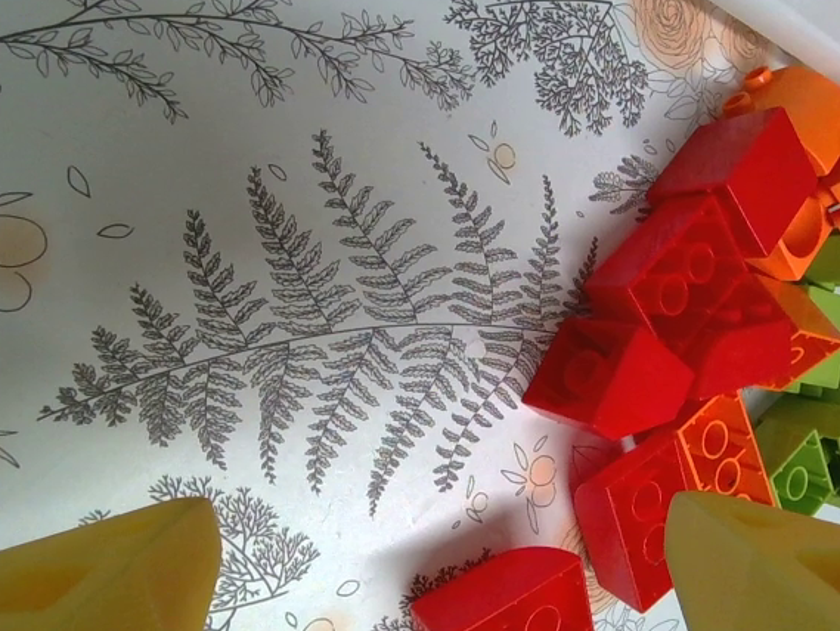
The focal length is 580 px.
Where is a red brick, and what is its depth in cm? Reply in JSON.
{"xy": [504, 612], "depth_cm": 15.2}
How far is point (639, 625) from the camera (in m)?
0.21
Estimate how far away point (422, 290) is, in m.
0.16
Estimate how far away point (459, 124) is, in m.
0.16
